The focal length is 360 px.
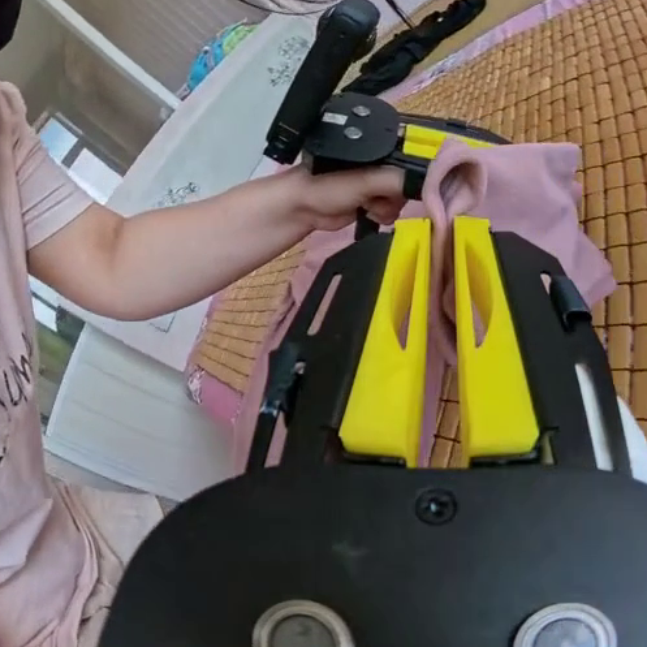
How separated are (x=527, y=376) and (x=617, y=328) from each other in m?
0.281

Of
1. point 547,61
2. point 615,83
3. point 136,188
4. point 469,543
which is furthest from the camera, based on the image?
point 136,188

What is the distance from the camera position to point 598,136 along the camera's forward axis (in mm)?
309

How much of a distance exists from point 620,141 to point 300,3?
2.139m

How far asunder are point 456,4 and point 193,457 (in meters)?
1.972

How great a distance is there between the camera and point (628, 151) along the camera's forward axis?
270 millimetres

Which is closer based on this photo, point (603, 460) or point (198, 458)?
point (603, 460)

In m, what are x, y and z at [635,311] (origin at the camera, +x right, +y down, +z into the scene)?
(0.265, 0.007, 0.239)

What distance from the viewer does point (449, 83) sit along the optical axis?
68.1 cm

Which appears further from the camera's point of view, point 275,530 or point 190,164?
point 190,164

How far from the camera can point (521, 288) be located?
0.080 metres

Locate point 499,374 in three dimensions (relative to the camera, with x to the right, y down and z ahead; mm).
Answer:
(34, 12, 68)

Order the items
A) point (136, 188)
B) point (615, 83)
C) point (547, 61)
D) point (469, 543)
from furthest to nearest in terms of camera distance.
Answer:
point (136, 188), point (547, 61), point (615, 83), point (469, 543)

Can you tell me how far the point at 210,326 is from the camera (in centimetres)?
136.0

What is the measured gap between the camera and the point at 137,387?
4.770 feet

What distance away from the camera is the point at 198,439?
1556mm

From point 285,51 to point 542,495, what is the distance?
2.093 meters

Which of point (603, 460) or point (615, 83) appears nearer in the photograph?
point (603, 460)

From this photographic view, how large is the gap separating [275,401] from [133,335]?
149.3cm

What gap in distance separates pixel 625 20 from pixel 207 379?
1.336 metres

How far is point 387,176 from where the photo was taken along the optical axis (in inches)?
8.79

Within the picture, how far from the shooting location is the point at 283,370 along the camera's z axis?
8.2 centimetres

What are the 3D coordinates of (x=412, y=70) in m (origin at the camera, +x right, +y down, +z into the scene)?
(0.242, -0.783, 0.929)
